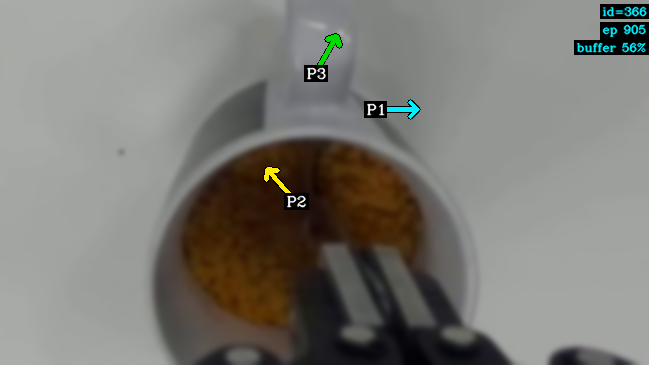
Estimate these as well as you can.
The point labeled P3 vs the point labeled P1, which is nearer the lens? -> point labeled P3
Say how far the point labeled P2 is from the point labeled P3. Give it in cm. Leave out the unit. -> 5.5
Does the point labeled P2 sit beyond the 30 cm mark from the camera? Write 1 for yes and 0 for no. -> 0
